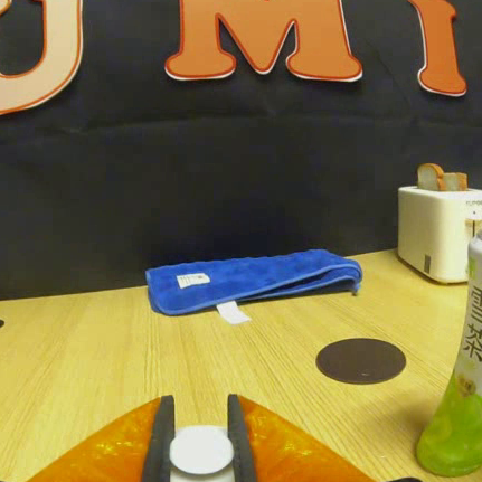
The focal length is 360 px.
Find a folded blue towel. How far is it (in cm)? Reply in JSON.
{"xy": [252, 280], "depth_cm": 59.1}
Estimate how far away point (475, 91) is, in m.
0.531
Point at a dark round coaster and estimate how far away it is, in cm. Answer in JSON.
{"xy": [361, 361], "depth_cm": 34.3}
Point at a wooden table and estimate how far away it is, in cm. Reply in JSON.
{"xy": [17, 400], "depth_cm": 31.5}
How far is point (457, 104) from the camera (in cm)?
54.9
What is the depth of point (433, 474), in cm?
15.5
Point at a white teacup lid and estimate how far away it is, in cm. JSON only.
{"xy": [201, 454], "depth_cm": 10.3}
